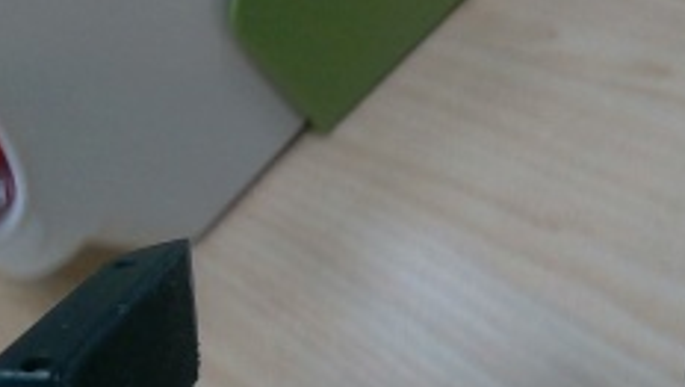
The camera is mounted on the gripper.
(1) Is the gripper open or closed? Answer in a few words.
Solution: Can't tell from this view
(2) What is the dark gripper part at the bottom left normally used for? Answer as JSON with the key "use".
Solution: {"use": "gripping and holding objects"}
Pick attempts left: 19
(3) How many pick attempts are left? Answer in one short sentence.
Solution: There are 19 pick attempts left.
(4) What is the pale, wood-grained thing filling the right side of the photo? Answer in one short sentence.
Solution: It is a wooden or wood-look surface, probably a tabletop.
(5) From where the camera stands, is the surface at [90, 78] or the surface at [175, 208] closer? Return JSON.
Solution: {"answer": "surface at [90, 78]"}
